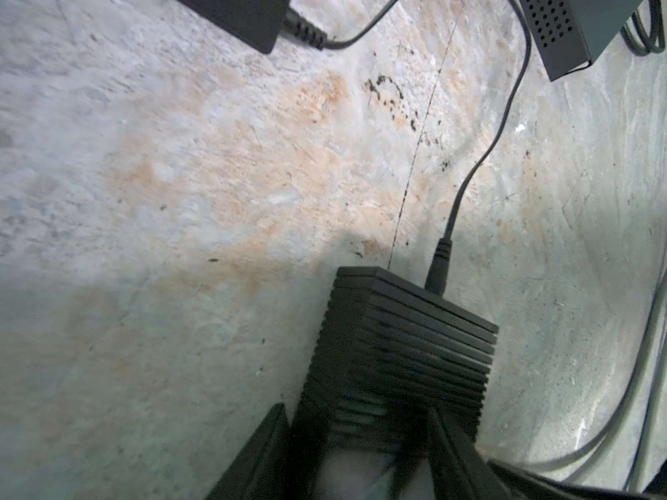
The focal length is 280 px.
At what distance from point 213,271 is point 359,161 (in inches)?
2.78

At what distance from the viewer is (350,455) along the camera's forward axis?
0.08 m

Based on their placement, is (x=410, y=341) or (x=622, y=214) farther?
(x=622, y=214)

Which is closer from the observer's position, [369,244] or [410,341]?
[410,341]

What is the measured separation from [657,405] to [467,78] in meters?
0.35

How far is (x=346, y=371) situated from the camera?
8.2 cm

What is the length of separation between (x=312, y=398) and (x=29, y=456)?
7.0 centimetres

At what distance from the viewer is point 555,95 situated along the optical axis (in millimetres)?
201

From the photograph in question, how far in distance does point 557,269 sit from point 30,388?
259 mm

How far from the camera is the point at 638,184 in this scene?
265 mm

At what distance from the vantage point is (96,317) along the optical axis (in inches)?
3.19

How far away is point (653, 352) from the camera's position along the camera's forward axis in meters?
0.25

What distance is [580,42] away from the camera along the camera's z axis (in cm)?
17.6

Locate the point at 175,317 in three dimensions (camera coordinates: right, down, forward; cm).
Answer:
(-4.7, 1.9, 8.9)

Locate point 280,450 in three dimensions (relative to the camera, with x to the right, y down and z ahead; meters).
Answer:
(-0.015, 0.055, 0.082)

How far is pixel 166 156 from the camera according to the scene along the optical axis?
9.1 cm

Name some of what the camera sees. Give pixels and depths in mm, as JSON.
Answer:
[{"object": "switch", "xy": [411, 330], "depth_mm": 91}]

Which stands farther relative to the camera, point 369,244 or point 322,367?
point 369,244
